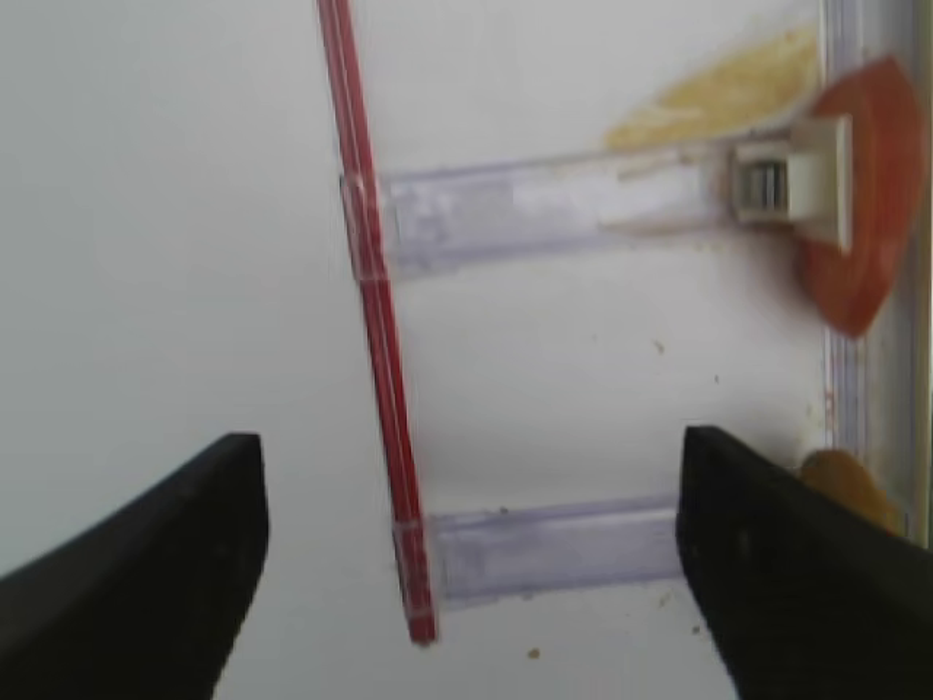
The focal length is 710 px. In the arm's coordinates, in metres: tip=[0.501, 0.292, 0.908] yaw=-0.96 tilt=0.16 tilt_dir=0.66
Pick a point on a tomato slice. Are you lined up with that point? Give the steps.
Tomato slice: pixel (850, 285)
Spot straight below the gripper: (470, 309)
Error right in the image ≈ 0.111 m
Error up in the image ≈ 0.017 m
Image right, in the arm's axes = (cos(yaw), sin(yaw)) = (cos(-0.96), sin(-0.96)) = (0.574, -0.819)
Image up, in the arm's axes = (-sin(yaw), cos(yaw)) = (0.819, 0.574)
Move = error right × image right + error up × image up = 0.111 × (0.574, -0.819) + 0.017 × (0.819, 0.574) = (0.078, -0.081) m
Goal = tip + move = (0.501, 0.292) + (0.078, -0.081) = (0.579, 0.211) m
Distance to move = √(0.078² + (-0.081)²) = 0.112 m
Lined up (within 0.02 m)? 0.112 ≥ 0.02, so no
